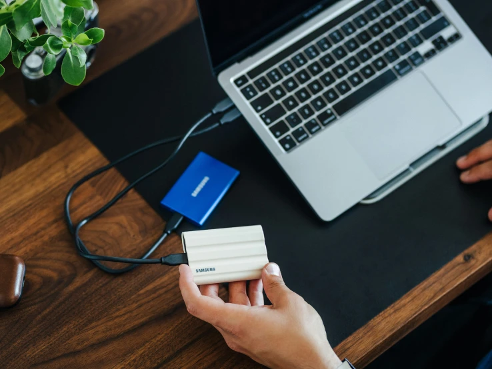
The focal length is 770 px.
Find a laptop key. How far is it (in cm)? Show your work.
Pixel: (365, 92)
Edges: (336, 111), (394, 73)
Apparent span = sqrt((394 - 336)**2 + (111 - 73)**2) = 69 px
True span ~ 8.8 cm
Distance = focal length * true span / apparent span = 770 * 8.8 / 69 = 98.2 cm
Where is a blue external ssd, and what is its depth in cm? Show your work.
Pixel: (200, 188)
Edges: (177, 212), (224, 164)
Apparent span = sqrt((224 - 177)**2 + (212 - 164)**2) = 67 px
True span ~ 8.3 cm
Distance = focal length * true span / apparent span = 770 * 8.3 / 67 = 95.4 cm
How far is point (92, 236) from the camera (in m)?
0.93
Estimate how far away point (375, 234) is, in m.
0.95
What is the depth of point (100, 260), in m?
0.89
